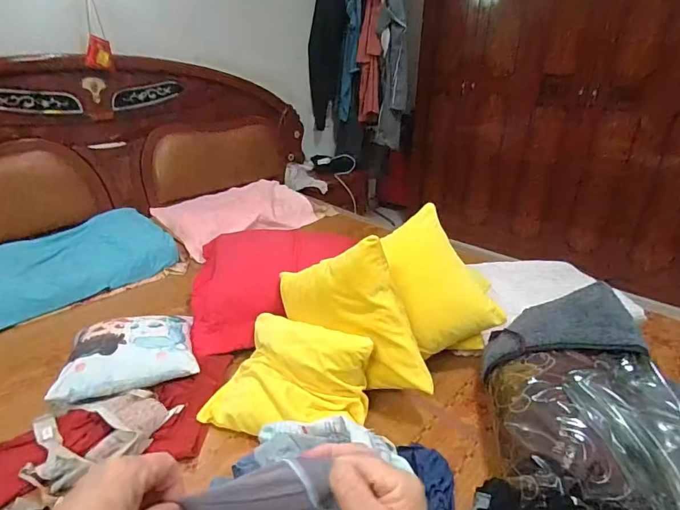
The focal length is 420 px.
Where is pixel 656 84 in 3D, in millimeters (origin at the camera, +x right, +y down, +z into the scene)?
(1362, -734, 1796)

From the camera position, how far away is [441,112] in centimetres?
255.4

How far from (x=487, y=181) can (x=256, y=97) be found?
1.402m

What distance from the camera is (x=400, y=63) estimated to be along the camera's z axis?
7.283ft

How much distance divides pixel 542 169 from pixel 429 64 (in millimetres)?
887

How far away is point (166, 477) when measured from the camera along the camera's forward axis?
32.3 centimetres

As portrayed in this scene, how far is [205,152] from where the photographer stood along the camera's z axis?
6.235 feet

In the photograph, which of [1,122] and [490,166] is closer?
[1,122]

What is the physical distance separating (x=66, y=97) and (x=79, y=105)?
0.046 meters

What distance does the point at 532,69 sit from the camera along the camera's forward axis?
212.4 centimetres

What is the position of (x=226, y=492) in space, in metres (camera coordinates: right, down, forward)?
(-0.092, 0.192, 0.338)

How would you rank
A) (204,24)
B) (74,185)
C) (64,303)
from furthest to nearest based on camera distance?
(204,24)
(74,185)
(64,303)

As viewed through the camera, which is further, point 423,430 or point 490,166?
point 490,166

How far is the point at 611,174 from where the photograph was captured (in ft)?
6.802

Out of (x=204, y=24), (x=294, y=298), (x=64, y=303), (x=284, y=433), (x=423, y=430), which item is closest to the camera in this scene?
(x=284, y=433)

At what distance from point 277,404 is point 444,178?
7.005ft

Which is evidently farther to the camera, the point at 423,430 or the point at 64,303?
the point at 64,303

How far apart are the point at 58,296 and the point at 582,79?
90.90 inches

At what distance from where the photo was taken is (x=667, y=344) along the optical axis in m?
1.168

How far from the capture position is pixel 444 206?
2.736 meters

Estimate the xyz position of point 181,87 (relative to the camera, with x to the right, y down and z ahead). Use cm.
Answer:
(-72.7, -76.6, 191.1)

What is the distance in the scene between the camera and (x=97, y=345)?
38.47 inches

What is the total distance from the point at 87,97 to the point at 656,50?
7.579ft
